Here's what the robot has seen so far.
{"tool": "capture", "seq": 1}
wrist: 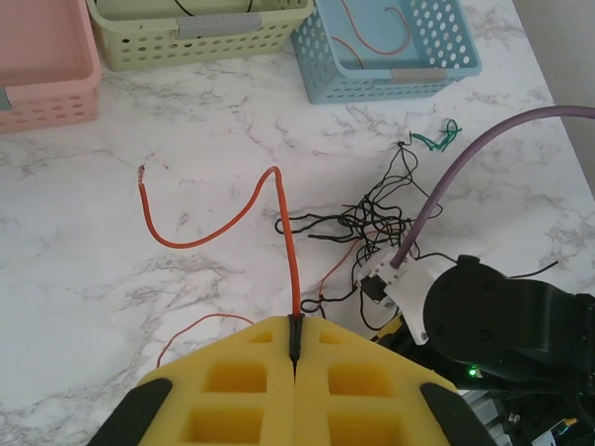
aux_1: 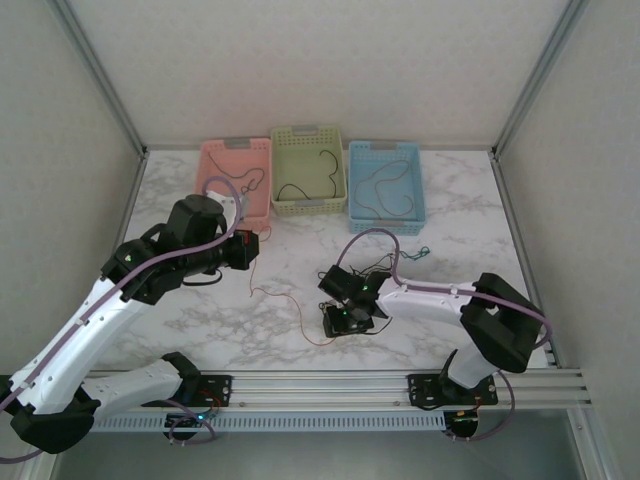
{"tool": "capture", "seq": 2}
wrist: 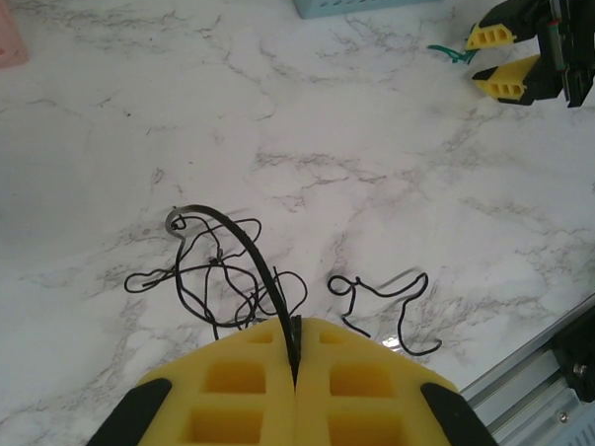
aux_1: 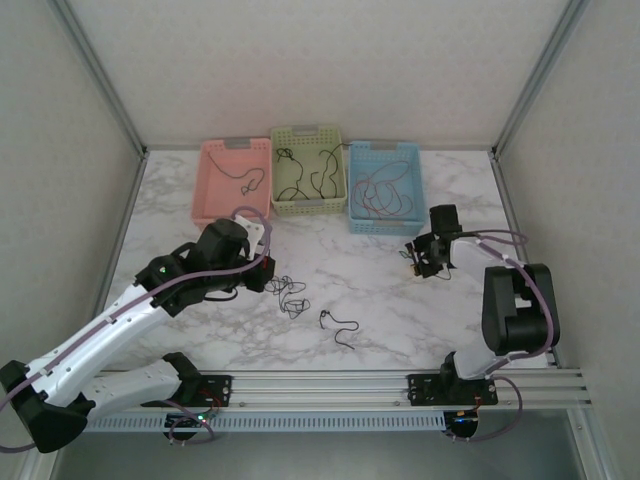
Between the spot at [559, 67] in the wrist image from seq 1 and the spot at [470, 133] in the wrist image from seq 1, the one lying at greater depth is the spot at [559, 67] in the wrist image from seq 1.
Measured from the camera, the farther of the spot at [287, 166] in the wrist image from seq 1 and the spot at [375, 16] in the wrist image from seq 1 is the spot at [375, 16] in the wrist image from seq 1.
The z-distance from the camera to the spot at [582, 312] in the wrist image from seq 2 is 419 millimeters.
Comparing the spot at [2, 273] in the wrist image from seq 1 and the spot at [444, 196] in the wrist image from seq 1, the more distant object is the spot at [444, 196] in the wrist image from seq 1.
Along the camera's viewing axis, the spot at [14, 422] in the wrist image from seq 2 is 241 millimeters out.
